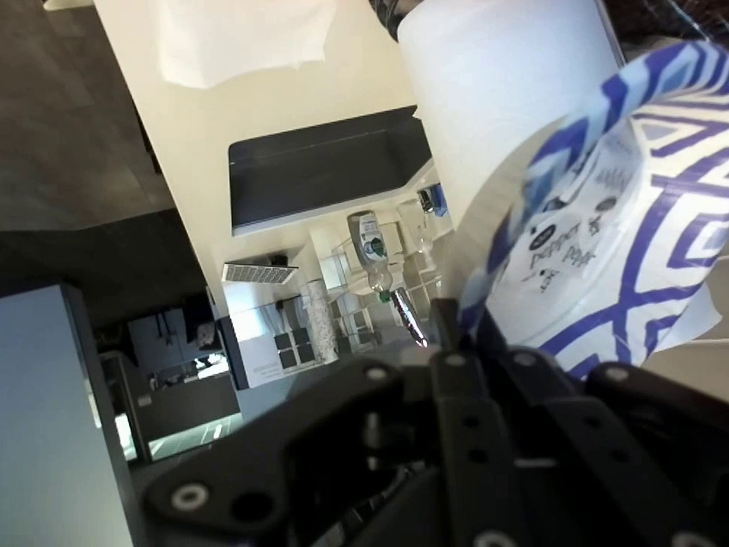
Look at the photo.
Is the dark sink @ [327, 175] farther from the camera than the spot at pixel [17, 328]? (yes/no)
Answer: no
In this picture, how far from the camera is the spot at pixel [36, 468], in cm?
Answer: approximately 429.6 centimetres
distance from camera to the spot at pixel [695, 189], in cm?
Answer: approximately 19.3 centimetres
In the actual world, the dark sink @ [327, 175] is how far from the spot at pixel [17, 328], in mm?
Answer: approximately 4203 millimetres
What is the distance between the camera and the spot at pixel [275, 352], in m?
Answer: approximately 3.408 metres
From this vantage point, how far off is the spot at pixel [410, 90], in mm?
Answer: approximately 709 millimetres
